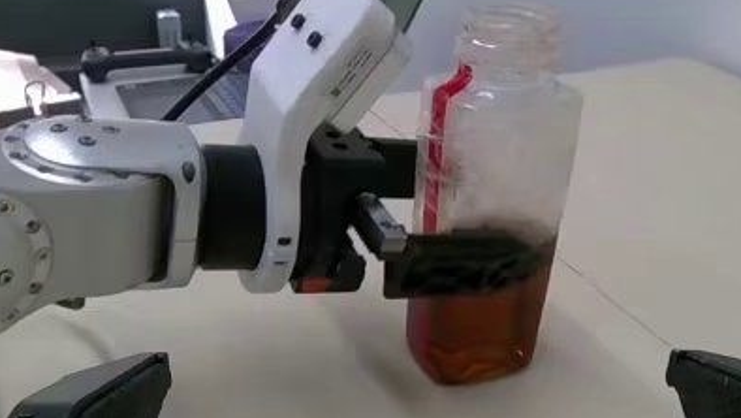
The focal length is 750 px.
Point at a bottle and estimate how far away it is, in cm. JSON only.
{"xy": [499, 123], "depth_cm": 27.8}
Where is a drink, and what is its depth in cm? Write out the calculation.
Location: (471, 339)
Edges: (415, 357), (543, 302)
Apparent span = √((543 − 415)² + (357 − 302)²) = 139 px
Actual span ≈ 6.2 cm
Depth = focal length × actual span / apparent span = 750 × 6.2 / 139 = 33.5 cm
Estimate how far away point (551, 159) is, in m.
0.291
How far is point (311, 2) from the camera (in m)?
0.246
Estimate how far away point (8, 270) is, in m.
0.228
